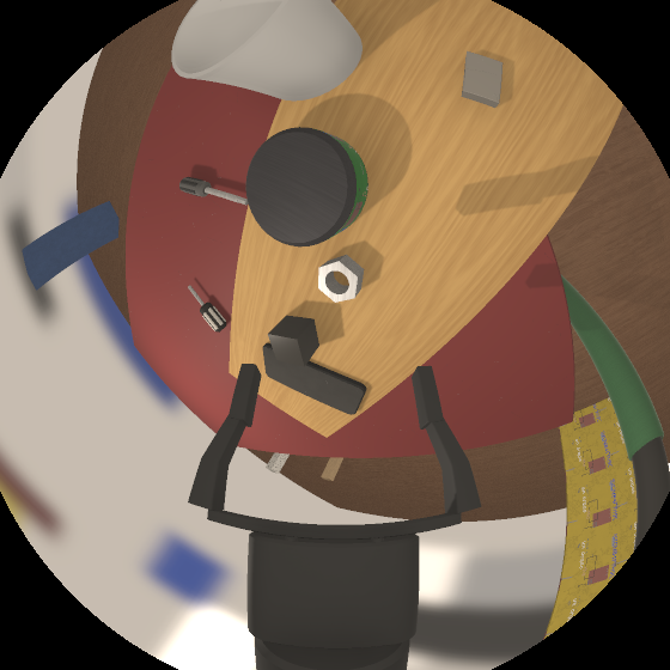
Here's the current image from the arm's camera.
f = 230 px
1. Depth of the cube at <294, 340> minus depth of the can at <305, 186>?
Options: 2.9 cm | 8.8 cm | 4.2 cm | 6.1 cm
8.8 cm
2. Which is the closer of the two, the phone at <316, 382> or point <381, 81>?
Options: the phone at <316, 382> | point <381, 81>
point <381, 81>
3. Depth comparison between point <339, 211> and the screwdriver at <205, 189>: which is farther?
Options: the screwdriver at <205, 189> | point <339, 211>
the screwdriver at <205, 189>
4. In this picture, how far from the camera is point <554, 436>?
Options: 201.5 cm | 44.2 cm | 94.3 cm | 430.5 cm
94.3 cm
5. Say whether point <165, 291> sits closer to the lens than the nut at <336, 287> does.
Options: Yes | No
No
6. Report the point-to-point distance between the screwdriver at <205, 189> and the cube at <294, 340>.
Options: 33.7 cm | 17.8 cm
17.8 cm
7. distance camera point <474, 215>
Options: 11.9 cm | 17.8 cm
11.9 cm
